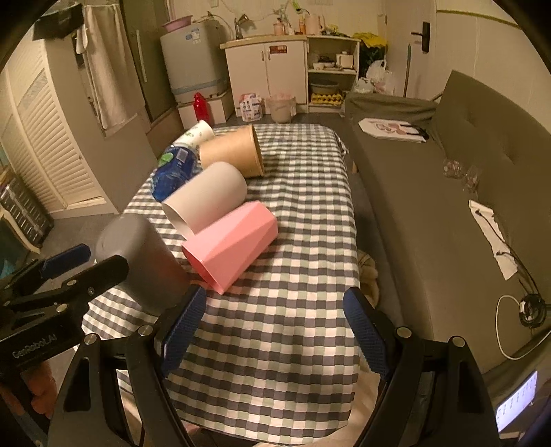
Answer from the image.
the grey sofa at pixel (447, 193) depth estimate:
56.9 cm
pixel (134, 169) depth estimate:
123.4 cm
pixel (391, 200) depth estimate:
59.2 cm
pixel (425, 188) depth estimate:
59.3 cm
pixel (301, 274) depth estimate:
22.4 cm
pixel (342, 287) depth estimate:
20.9 cm
line length pixel (109, 194) to the grey sofa at pixel (447, 193):
171.3 cm
